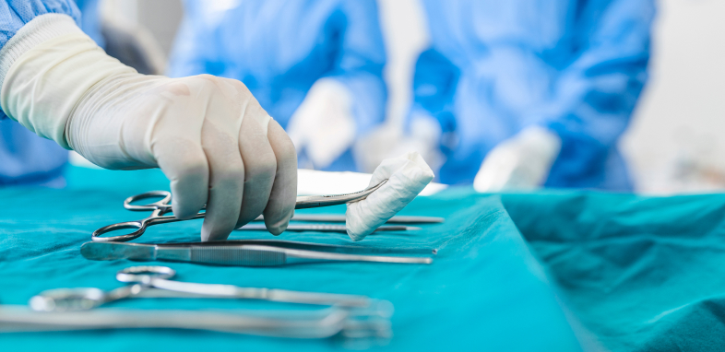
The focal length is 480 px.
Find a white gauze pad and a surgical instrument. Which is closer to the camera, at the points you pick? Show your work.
White gauze pad: pixel (388, 193), depth ≈ 30.8 cm
Surgical instrument: pixel (173, 287), depth ≈ 22.8 cm
Compare the depths: 22.8 < 30.8
Answer: surgical instrument
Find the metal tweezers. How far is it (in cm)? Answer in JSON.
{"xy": [249, 253], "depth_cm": 27.3}
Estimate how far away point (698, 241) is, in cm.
41.4
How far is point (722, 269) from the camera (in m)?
0.376
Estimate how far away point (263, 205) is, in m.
0.344
